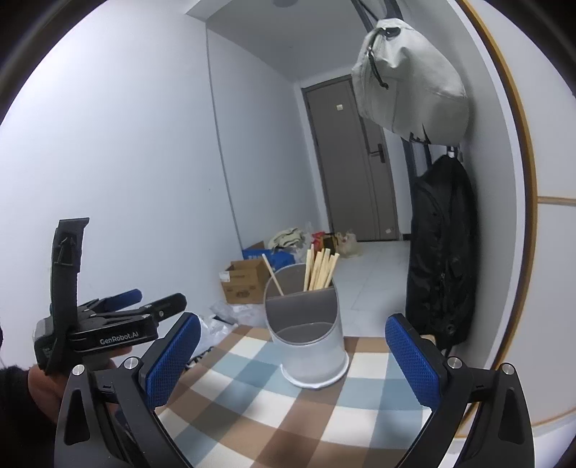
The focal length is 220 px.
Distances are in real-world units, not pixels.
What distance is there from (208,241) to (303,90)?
2.270 meters

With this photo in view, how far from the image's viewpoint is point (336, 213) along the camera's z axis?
264.9 cm

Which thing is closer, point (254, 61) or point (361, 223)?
point (254, 61)

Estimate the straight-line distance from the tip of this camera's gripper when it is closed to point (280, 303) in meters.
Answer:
0.207

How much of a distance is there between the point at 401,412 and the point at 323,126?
272.6 cm

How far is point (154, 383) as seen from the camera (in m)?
0.061

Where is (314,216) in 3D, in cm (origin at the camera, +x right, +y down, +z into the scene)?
(23.8, -39.1, 255.3)

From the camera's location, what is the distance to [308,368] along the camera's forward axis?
28.7 cm

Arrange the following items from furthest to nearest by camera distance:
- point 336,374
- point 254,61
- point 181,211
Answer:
point 254,61 → point 181,211 → point 336,374

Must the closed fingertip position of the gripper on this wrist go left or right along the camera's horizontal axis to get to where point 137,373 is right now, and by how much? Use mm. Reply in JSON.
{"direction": "left", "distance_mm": 61}

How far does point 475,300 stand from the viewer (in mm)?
346

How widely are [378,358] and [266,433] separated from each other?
0.222 metres

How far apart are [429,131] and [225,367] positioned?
58.6cm

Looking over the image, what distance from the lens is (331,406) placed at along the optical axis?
258 mm

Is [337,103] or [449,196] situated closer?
[449,196]

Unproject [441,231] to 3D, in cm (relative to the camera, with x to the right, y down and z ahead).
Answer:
(26.2, -3.4, 33.3)

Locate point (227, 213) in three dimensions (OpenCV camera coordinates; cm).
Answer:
(-44.9, -25.0, 142.9)

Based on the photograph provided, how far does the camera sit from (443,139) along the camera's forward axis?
1.003 feet

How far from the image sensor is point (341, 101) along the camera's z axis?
6.919 ft

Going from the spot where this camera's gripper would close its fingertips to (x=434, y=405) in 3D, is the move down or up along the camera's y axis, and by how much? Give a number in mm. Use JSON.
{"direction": "down", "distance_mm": 21}

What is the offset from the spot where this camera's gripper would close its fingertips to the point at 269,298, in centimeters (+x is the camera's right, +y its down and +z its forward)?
(-3.9, 3.7, 20.2)

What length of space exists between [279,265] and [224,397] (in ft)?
3.854

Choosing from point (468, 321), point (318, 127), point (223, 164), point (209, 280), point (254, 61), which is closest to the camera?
point (468, 321)

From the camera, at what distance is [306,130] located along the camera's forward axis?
2.407m

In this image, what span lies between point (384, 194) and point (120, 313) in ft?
8.214

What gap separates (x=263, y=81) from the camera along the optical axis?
1.762 m

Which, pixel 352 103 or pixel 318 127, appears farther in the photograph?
pixel 318 127
